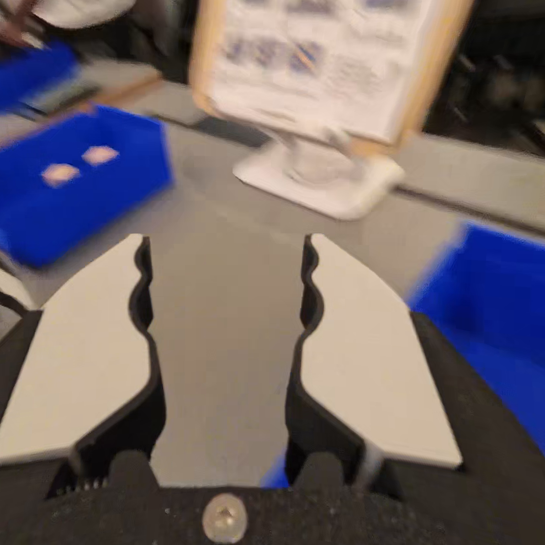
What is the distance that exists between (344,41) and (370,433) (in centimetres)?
44.1

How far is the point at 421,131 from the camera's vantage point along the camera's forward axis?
2.106 metres

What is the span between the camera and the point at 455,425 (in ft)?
0.230

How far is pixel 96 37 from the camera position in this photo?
1227 mm

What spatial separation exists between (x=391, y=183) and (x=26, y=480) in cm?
58.2

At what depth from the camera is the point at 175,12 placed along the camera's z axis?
5.668 ft

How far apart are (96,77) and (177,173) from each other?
495 millimetres

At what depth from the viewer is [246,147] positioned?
2.276ft

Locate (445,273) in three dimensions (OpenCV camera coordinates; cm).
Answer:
(14.0, 0.0, 32.6)

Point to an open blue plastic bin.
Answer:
[19, 205]

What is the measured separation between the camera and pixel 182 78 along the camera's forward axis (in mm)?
1549

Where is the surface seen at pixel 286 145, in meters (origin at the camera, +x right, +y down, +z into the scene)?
(0.019, -0.228, 0.654)

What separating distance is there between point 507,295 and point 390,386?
328 millimetres

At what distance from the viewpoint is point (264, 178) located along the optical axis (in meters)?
0.603

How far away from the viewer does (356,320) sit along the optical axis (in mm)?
92
